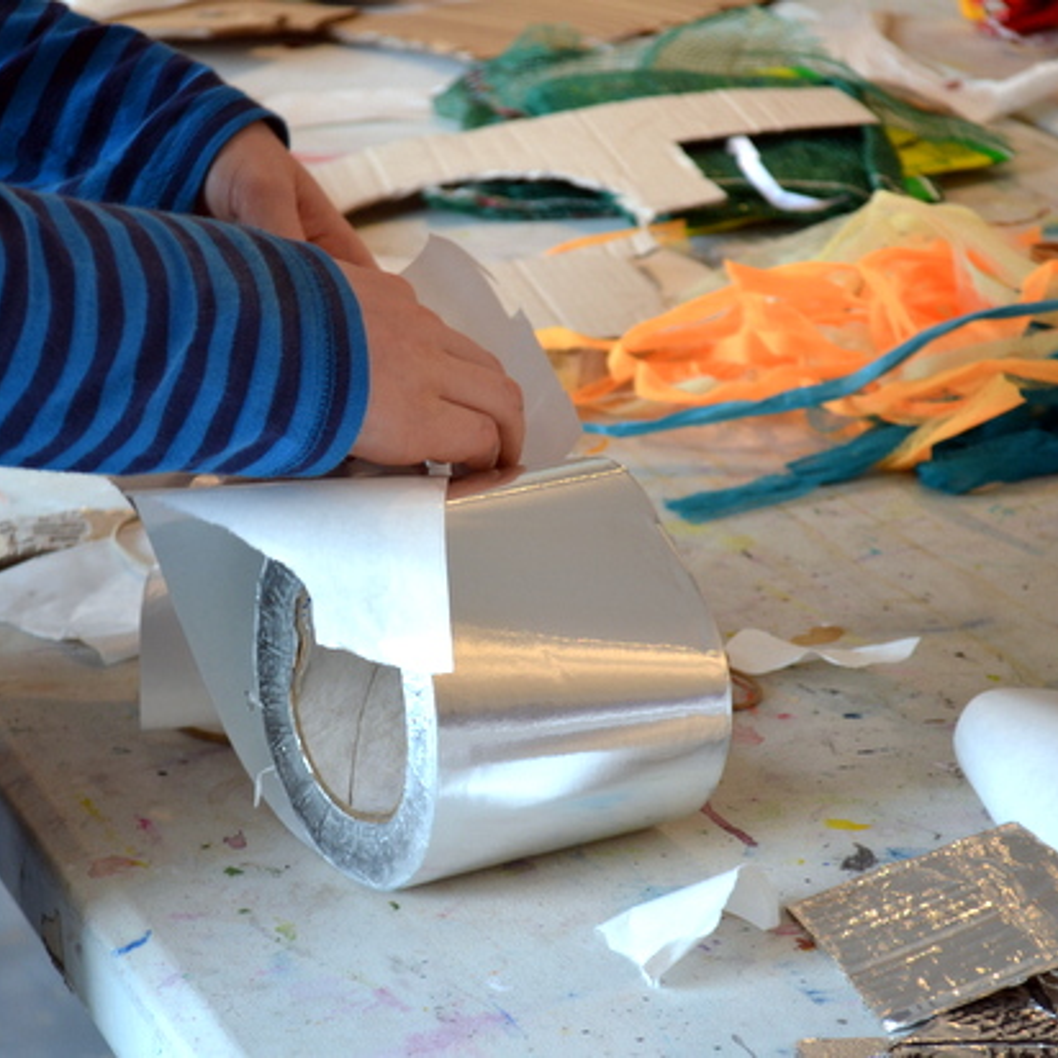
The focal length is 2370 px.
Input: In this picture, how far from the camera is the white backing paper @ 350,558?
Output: 64.8 centimeters.
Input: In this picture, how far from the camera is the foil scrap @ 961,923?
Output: 66.1 centimeters.
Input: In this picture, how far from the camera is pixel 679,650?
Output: 69.5 centimeters.
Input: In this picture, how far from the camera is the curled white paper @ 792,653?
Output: 81.6 centimeters.
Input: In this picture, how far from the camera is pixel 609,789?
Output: 69.1 centimeters.
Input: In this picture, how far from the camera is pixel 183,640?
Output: 76.3 centimeters.
